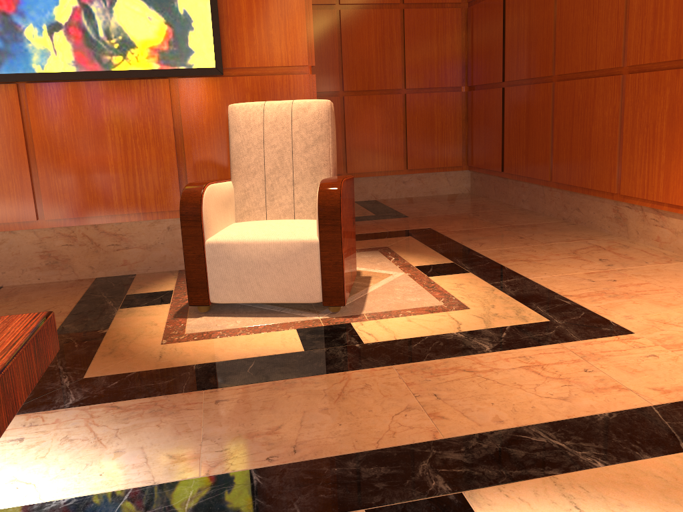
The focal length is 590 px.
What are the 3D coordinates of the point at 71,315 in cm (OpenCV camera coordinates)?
(-129, 40, 282)

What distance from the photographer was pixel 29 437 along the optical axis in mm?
1732

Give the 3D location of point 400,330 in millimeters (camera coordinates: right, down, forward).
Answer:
(244, 405, 2441)

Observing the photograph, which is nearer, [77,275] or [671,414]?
[671,414]

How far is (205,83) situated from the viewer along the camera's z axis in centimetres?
338

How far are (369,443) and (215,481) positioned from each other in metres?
0.42

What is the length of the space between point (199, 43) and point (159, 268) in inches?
52.5

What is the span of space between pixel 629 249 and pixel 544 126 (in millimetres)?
1415

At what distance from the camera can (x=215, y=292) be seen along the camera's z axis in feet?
8.90

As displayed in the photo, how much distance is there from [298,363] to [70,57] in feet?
7.06

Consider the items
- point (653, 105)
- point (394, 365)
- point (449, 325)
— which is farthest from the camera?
point (653, 105)

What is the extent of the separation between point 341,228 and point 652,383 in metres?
1.31

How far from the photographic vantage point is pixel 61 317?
2.80 metres

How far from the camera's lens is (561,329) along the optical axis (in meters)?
2.37

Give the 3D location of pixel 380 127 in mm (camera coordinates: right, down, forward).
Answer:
(387, -1046, 5864)

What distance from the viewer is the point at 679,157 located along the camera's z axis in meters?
3.30

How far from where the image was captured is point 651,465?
57.8 inches

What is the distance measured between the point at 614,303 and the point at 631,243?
4.18 feet

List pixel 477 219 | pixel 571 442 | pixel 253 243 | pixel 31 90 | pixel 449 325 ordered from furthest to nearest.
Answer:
pixel 477 219 > pixel 31 90 > pixel 253 243 > pixel 449 325 > pixel 571 442

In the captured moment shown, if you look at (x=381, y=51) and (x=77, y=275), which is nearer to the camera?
(x=77, y=275)

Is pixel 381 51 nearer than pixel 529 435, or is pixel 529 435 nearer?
pixel 529 435

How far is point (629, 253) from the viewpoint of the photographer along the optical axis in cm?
349

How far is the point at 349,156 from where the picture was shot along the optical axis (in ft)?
19.2
